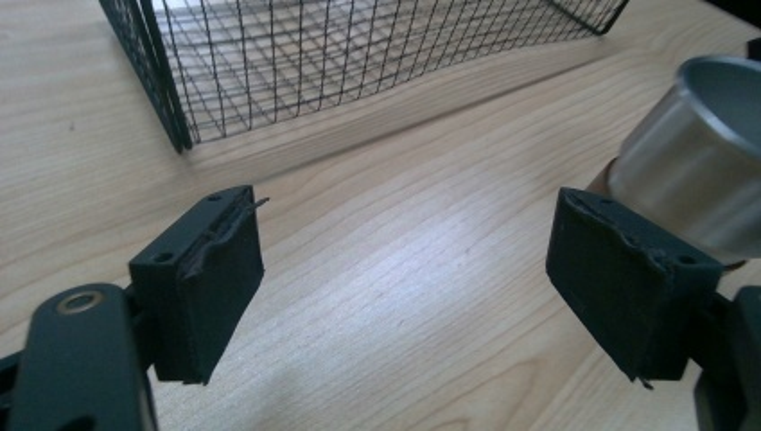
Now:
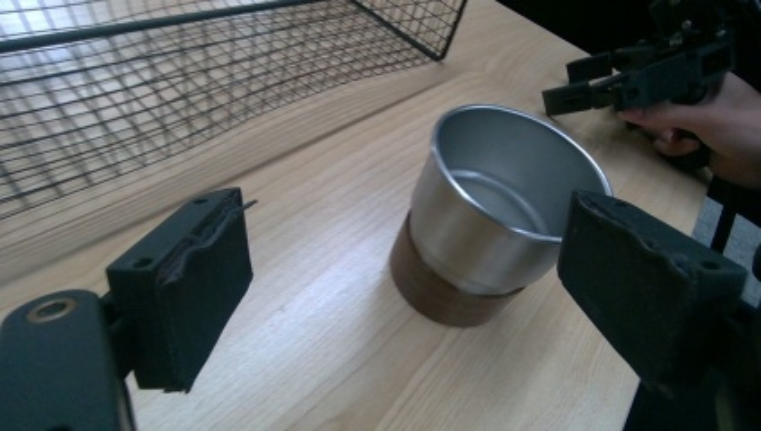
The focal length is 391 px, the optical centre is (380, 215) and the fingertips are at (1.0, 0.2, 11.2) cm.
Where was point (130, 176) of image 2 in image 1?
[323, 113]
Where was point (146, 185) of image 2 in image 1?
[336, 123]
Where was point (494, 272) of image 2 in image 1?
[723, 228]
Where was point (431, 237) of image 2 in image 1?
[650, 189]
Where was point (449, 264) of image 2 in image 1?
[664, 218]
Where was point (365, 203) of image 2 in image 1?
[539, 165]
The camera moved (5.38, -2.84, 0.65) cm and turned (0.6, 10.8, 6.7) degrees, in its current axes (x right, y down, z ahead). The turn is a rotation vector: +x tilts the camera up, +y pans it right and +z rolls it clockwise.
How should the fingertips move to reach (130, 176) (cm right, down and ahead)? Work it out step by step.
In image 1: (323, 113)
Lens distortion: small
Without the rotation = (323, 113) rotated by (-0.6, -10.8, -6.7) degrees = (233, 125)
Shift in x = 233 − 130 = 103 px
Pixels from centre = 233 − 380 = -147 px
Depth = (focal length × move right − pixels from centre × move ahead) / shift = (391 × 5.38 − (-147) × 0.65) / 103 = (2103.58 − (-95.55)) / 103 = 2199.13 / 103 = 21.4 cm
Right of the camera ≈ -13.9 cm
Down from the camera ≈ -2.2 cm
From the fingertips = (right, down, depth) − fingertips = (-13.9, -2.2, 21.4) − (1.0, 0.2, 11.2) = (-14.9, -2.4, 10.2) cm
Is that point where the fingertips would close? no
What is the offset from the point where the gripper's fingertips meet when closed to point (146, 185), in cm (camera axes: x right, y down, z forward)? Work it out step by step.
In image 1: (336, 123)
Lens distortion: small
Without the rotation = (336, 123) rotated by (-0.6, -10.8, -6.7) degrees = (248, 134)
Shift in x = 248 − 146 = 102 px
Pixels from centre = 248 − 380 = -132 px
Depth = (focal length × move right − pixels from centre × move ahead) / shift = (391 × 5.38 − (-132) × 0.65) / 102 = (2103.58 − (-85.8)) / 102 = 2189.38 / 102 = 21.5 cm
Right of the camera = (x − centre x) × depth / focal length = (146 − 380) × 21.5 / 391 = -12.9 cm
Down from the camera = (y − centre y) × depth / focal length = (185 − 215) × 21.5 / 391 = -1.6 cm
From the fingertips = (right, down, depth) − fingertips = (-12.9, -1.6, 21.5) − (1.0, 0.2, 11.2) = (-13.9, -1.8, 10.3) cm
Is that point where the fingertips would close? no
